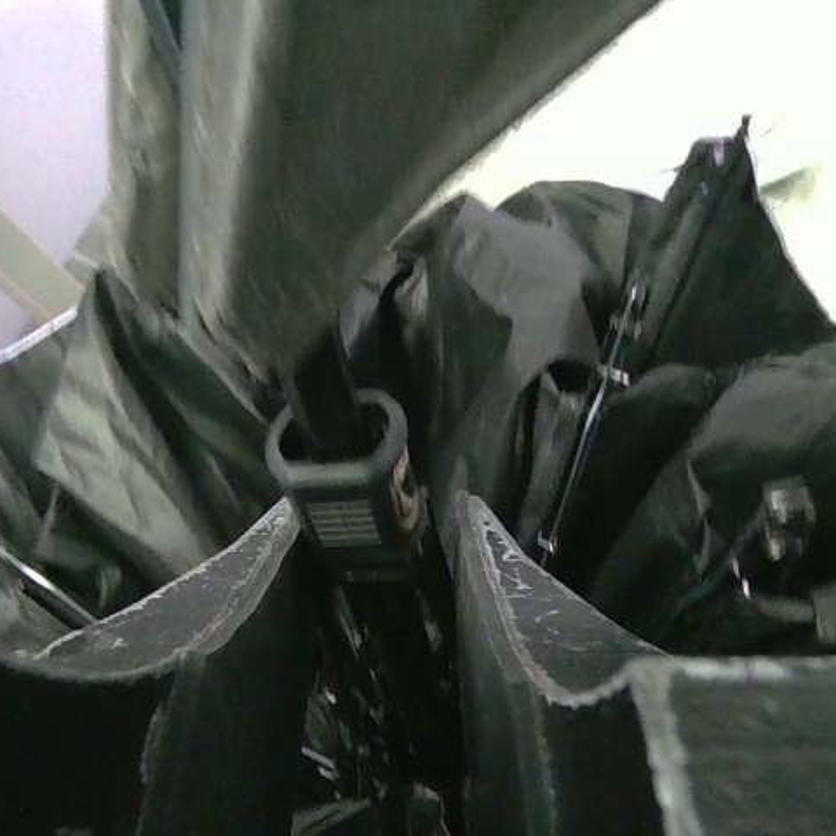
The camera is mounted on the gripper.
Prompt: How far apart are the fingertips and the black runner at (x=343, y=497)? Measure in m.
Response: About 0.054 meters from the black runner at (x=343, y=497).

